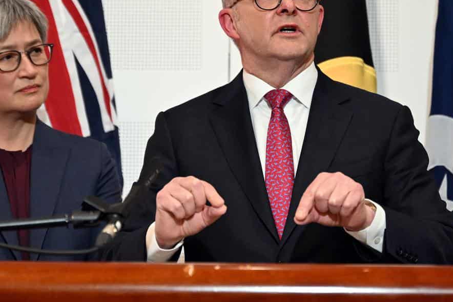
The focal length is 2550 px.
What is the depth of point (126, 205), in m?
4.283
